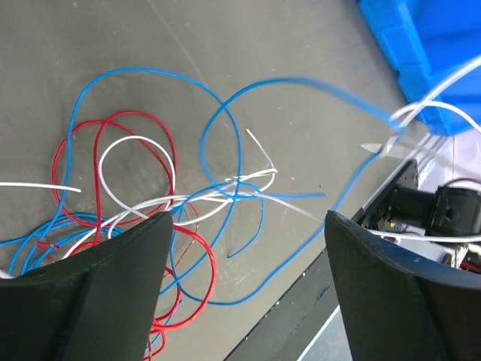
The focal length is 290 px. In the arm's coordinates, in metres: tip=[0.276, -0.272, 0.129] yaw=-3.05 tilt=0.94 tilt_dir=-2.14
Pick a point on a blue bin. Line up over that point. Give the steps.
Blue bin: at (426, 37)
Where the gripper would land: (156, 186)
Error right in the picture ≈ 0.373 m
Error up in the picture ≈ 0.165 m
Picture right, in the arm's axes = (cos(yaw), sin(yaw)) = (cos(-3.05), sin(-3.05)) = (-0.996, -0.091)
Picture up, in the arm's axes = (-sin(yaw), cos(yaw)) = (0.091, -0.996)
Move = error right × picture right + error up × picture up = 0.373 × (-0.996, -0.091) + 0.165 × (0.091, -0.996) = (-0.356, -0.198) m
Goal = tip + move = (0.276, -0.272) + (-0.356, -0.198) = (-0.080, -0.470) m
Length of the move = √((-0.356)² + (-0.198)²) = 0.407 m
Lined up before moving (within 0.02 m)? 0.407 ≥ 0.02, so no
